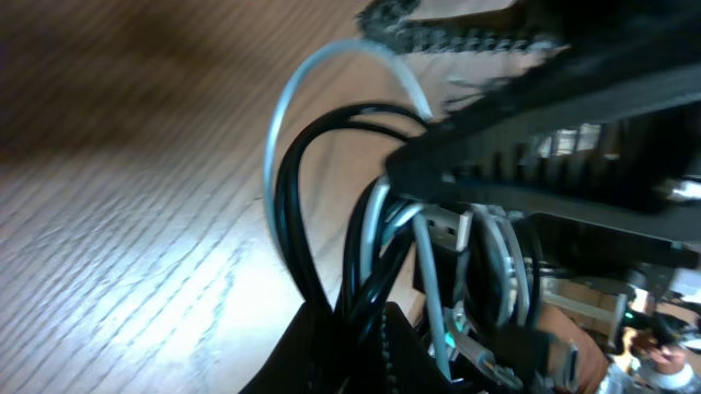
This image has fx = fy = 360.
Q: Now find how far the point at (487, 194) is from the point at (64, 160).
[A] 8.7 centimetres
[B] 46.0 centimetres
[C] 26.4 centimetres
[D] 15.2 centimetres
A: D
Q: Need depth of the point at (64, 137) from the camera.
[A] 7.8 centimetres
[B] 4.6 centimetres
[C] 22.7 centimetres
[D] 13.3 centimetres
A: D
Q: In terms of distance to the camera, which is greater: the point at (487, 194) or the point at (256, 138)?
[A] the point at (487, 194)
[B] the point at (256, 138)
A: B
